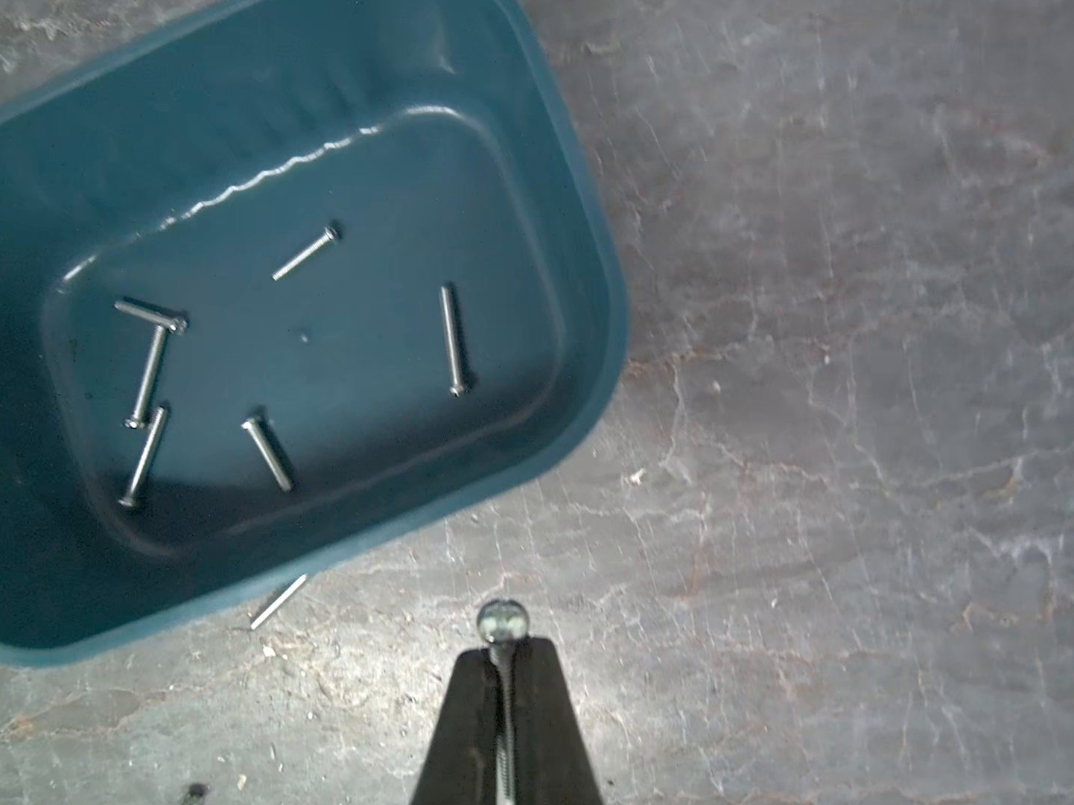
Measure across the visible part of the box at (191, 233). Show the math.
True size ≈ 16.5 cm
Edges: (115, 55), (334, 564)
Size in pixels = √((334 - 115)² + (564 - 55)²) = 554 px
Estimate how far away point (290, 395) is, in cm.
21.7
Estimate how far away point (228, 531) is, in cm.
21.6
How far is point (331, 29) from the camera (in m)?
0.171
